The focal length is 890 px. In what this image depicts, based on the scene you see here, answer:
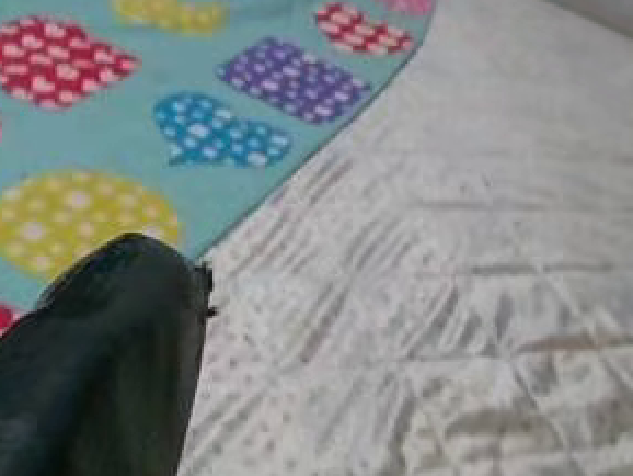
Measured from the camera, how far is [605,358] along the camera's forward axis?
707 millimetres

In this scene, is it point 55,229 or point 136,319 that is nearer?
point 136,319

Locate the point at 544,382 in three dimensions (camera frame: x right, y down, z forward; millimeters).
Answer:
(176, 112, 668)

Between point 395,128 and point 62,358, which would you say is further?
point 395,128

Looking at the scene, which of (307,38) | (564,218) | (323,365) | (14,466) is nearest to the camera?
(14,466)

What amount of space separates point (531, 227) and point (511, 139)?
0.550 ft

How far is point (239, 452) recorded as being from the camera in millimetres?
552

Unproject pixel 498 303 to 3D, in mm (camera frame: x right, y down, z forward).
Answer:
(153, 56, 731)

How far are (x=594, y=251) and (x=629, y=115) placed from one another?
357 millimetres

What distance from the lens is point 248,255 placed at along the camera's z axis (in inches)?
27.54

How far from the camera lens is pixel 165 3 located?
38.87 inches

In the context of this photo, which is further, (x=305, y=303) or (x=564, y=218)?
(x=564, y=218)

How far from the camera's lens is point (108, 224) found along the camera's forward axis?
0.687 metres

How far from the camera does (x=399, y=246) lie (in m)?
0.759

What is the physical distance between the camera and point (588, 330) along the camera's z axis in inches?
28.88

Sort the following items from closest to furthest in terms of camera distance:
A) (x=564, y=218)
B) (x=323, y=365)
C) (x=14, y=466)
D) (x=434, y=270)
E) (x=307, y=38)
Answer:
(x=14, y=466) < (x=323, y=365) < (x=434, y=270) < (x=564, y=218) < (x=307, y=38)

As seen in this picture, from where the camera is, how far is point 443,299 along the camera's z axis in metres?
0.718

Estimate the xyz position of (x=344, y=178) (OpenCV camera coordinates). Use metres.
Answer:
(0.028, -0.054, 0.821)

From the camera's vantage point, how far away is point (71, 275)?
8.9 cm

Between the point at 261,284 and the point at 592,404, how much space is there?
26.9cm

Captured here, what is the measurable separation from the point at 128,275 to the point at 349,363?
0.554m

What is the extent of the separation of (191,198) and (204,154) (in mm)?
69
